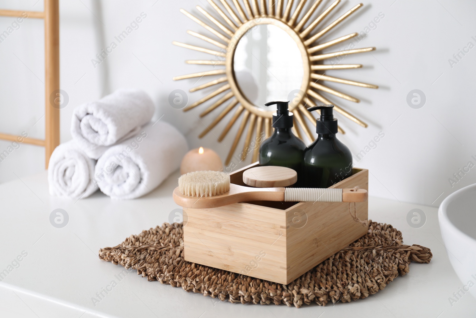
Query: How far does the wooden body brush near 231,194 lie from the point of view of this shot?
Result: 81.8 cm.
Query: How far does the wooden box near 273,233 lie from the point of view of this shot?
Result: 80.2 cm.
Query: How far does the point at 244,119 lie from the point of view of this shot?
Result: 123.7 cm.
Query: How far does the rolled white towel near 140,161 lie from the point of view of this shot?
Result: 113.2 cm.
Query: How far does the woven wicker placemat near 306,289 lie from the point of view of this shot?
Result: 79.8 cm.
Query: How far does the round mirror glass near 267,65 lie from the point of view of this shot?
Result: 117.7 cm.
